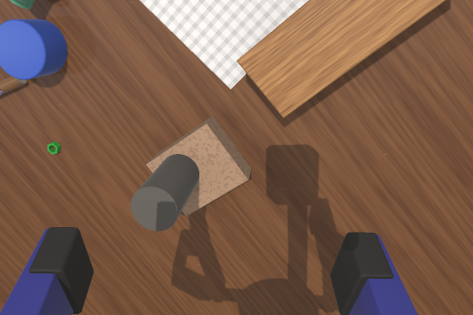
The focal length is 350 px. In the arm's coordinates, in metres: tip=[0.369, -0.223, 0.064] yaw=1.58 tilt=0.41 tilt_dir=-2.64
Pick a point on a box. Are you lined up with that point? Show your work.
Box: pixel (209, 161)
Going straight down, the gripper lands at: (257, 120)
Gap right in the image ≈ -0.031 m
Gap up in the image ≈ -0.028 m
Image right, in the arm's axes = (cos(yaw), sin(yaw)) = (cos(1.58), sin(1.58)) = (-0.009, 1.000)
Image up, in the arm's axes = (-sin(yaw), cos(yaw)) = (-1.000, -0.009)
Move = gap right · image right + gap up · image up = -0.031 · (-0.009, 1.000) + (-0.028) · (-1.000, -0.009) = (0.028, -0.031) m
Goal = tip + move = (0.369, -0.223) + (0.028, -0.031) = (0.397, -0.254) m
Length of the move = √(0.028² + (-0.031)²) = 0.042 m
Lined up (within 0.02 m)? 0.042 ≥ 0.02, so no
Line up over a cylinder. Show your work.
Cylinder: pixel (165, 193)
Going straight down, the gripper lands at: (257, 120)
Gap right in the image ≈ -0.047 m
Gap up in the image ≈ -0.028 m
Image right, in the arm's axes = (cos(yaw), sin(yaw)) = (cos(1.58), sin(1.58)) = (-0.009, 1.000)
Image up, in the arm's axes = (-sin(yaw), cos(yaw)) = (-1.000, -0.009)
Move = gap right · image right + gap up · image up = -0.047 · (-0.009, 1.000) + (-0.028) · (-1.000, -0.009) = (0.028, -0.047) m
Goal = tip + move = (0.369, -0.223) + (0.028, -0.047) = (0.397, -0.270) m
Length of the move = √(0.028² + (-0.047)²) = 0.055 m
Already lined up (within 0.02 m)? 0.055 ≥ 0.02, so no
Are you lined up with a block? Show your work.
Block: pixel (367, 5)
Going straight down, the gripper lands at: (257, 120)
Gap right in the image ≈ 0.061 m
Gap up in the image ≈ 0.085 m
Image right, in the arm's axes = (cos(yaw), sin(yaw)) = (cos(1.58), sin(1.58)) = (-0.009, 1.000)
Image up, in the arm's axes = (-sin(yaw), cos(yaw)) = (-1.000, -0.009)
Move = gap right · image right + gap up · image up = 0.061 · (-0.009, 1.000) + 0.085 · (-1.000, -0.009) = (-0.086, 0.060) m
Goal = tip + move = (0.369, -0.223) + (-0.086, 0.060) = (0.283, -0.163) m
Length of the move = √((-0.086)² + 0.060²) = 0.105 m
Lined up (within 0.02 m)? 0.105 ≥ 0.02, so no
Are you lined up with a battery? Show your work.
Battery: pixel (1, 88)
Going straight down, the gripper lands at: (257, 120)
Gap right in the image ≈ -0.217 m
Gap up in the image ≈ 0.013 m
Image right, in the arm's axes = (cos(yaw), sin(yaw)) = (cos(1.58), sin(1.58)) = (-0.009, 1.000)
Image up, in the arm's axes = (-sin(yaw), cos(yaw)) = (-1.000, -0.009)
Move = gap right · image right + gap up · image up = -0.217 · (-0.009, 1.000) + 0.013 · (-1.000, -0.009) = (-0.011, -0.217) m
Goal = tip + move = (0.369, -0.223) + (-0.011, -0.217) = (0.358, -0.440) m
Length of the move = √((-0.011)² + (-0.217)²) = 0.217 m
Lined up (within 0.02 m)? 0.217 ≥ 0.02, so no
